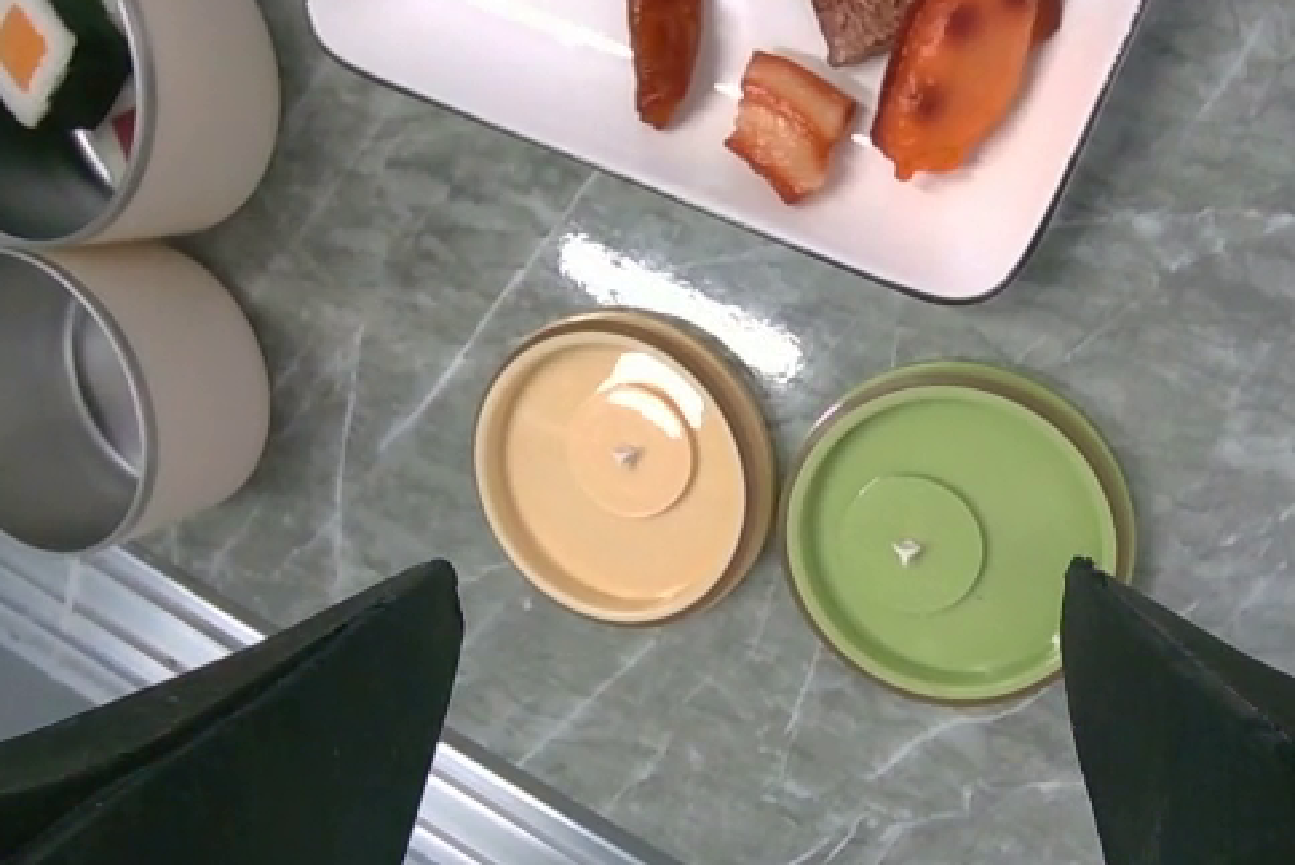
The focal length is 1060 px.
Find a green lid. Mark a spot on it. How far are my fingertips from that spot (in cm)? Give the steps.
Where the fingertips would meet: pixel (753, 588), depth ≈ 14.9 cm
Green lid: pixel (945, 504), depth ≈ 33.5 cm
Forward = object depth - fingertip depth = 33.5 - 14.9 = 18.6 cm
Right of the fingertips ≈ 5.4 cm
Down from the fingertips ≈ -0.4 cm
Total distance = √(forward² + right² + down²) = √(18.6² + 5.4² + (-0.4)²) = 19.4 cm
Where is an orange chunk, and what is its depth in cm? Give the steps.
Location: (988, 1)
Edge pixels: (910, 15), (1025, 58)
Size in pixels = √((1025 - 910)² + (58 - 15)²) = 123 px
Actual size ≈ 3.3 cm
Distance from the camera = focal length · actual size / size in pixels = 1060 · 3.3 / 123 = 28.4 cm
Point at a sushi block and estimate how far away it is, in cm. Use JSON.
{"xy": [49, 41], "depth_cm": 34.6}
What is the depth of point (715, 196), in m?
0.317
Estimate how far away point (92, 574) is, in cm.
48.3
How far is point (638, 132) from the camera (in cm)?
32.5
